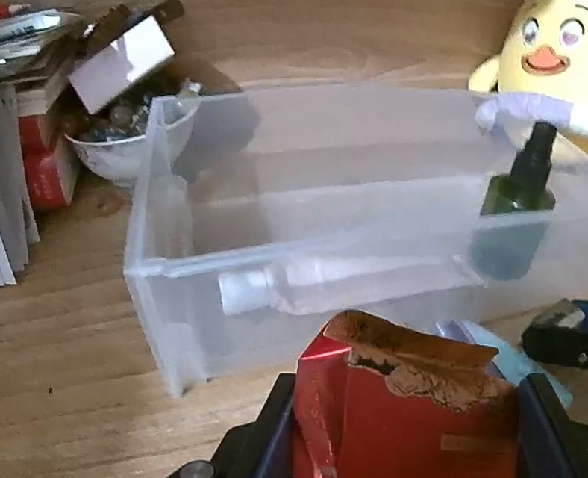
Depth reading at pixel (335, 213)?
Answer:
0.313 m
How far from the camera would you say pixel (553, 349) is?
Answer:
0.181 m
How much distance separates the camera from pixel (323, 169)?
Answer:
0.330 m
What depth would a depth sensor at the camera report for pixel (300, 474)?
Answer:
0.093 m
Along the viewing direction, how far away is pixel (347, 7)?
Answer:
0.375 m
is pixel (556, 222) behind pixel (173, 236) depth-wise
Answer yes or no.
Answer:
no
